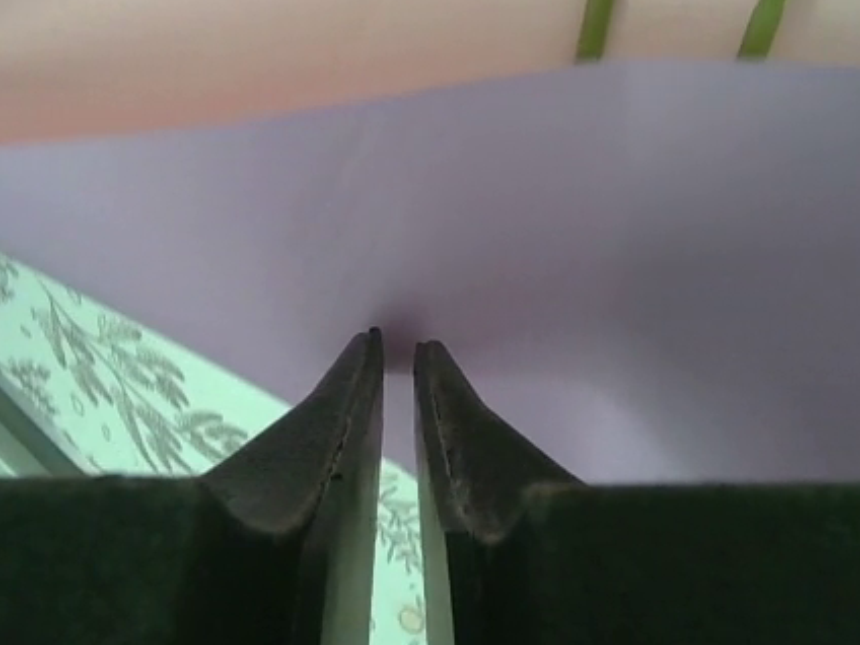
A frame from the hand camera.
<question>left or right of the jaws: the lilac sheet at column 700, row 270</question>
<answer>Right</answer>
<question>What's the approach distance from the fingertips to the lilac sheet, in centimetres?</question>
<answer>Approx. 2 cm</answer>
